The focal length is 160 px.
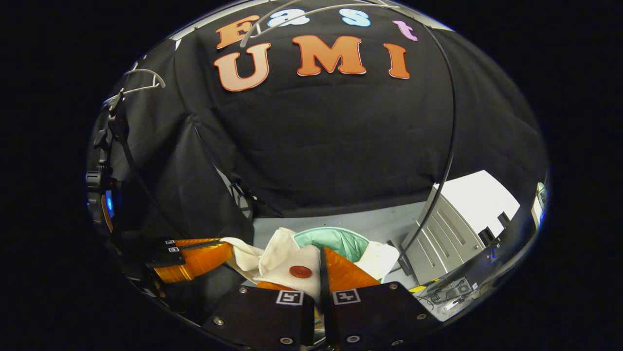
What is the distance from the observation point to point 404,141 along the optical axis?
78.6 centimetres

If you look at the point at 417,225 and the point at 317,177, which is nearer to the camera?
the point at 417,225

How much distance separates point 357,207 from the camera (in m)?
1.03

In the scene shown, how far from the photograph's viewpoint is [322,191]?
976 mm

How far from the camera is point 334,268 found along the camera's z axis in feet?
0.34

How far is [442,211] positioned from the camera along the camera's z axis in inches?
16.94

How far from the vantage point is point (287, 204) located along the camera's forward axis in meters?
1.04

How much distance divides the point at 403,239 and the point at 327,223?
0.52m

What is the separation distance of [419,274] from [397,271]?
0.491 feet

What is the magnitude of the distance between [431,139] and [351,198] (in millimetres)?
730

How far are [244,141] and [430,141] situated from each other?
3.810ft

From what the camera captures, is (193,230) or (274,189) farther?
(274,189)

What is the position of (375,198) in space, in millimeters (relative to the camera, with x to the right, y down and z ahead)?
(442, 154, 1018)

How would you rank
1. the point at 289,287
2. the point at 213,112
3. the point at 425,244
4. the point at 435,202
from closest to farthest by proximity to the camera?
the point at 289,287, the point at 435,202, the point at 425,244, the point at 213,112

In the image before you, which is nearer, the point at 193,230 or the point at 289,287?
the point at 289,287

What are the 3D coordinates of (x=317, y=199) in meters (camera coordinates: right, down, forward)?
(0.029, 0.148, 1.013)

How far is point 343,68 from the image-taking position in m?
0.58

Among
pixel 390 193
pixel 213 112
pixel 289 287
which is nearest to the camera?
pixel 289 287

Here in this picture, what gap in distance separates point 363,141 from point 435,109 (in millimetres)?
613

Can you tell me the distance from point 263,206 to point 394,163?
0.94 m

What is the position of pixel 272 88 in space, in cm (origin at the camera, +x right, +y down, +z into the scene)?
(-19.7, -50.3, 62.4)

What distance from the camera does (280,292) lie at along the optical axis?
66 millimetres

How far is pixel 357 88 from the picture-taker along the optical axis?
0.64 metres
